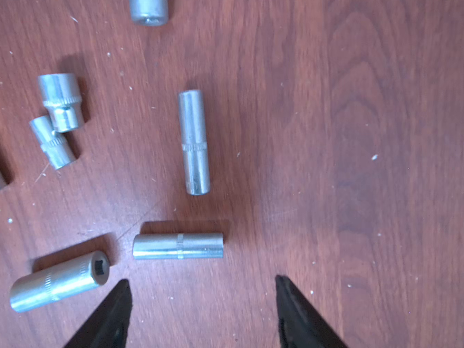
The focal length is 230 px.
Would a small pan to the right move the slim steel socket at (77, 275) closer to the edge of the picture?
Yes
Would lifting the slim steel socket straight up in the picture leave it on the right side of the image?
No
